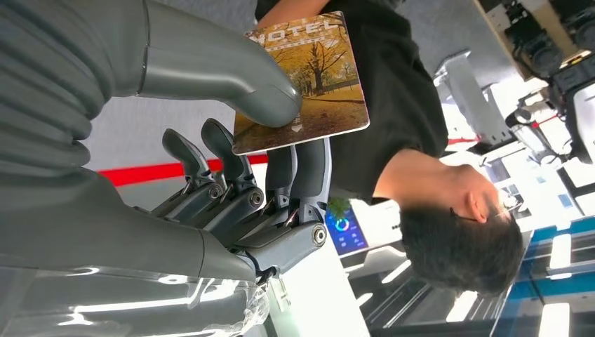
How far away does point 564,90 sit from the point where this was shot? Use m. 1.279 m
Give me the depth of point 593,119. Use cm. 122.9 cm
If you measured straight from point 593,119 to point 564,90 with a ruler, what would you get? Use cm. 15.6 cm
